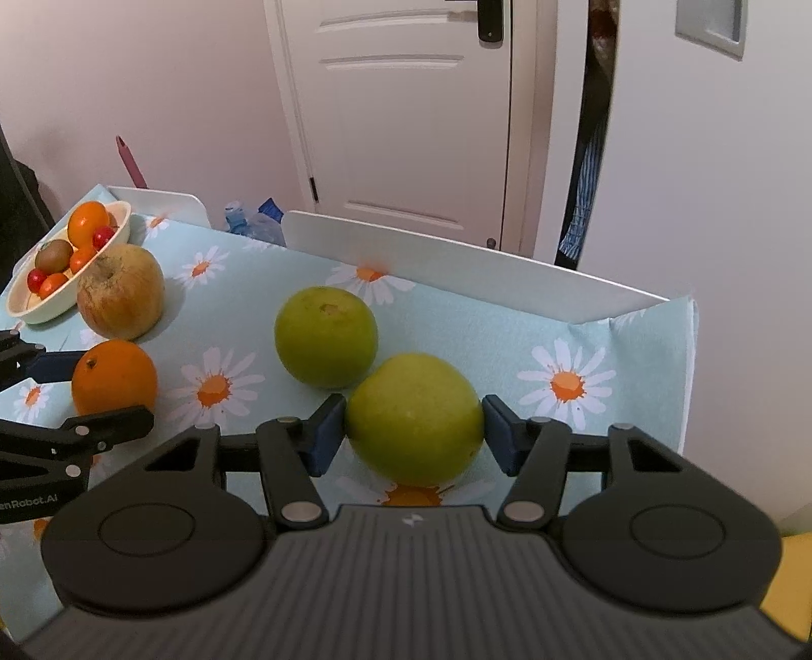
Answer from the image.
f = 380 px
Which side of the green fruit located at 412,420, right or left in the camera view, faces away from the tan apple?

right

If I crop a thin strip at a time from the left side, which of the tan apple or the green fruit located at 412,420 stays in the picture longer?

the green fruit

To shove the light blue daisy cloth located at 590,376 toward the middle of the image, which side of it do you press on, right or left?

right

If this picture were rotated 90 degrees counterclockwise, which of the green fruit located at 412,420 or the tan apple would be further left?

the tan apple

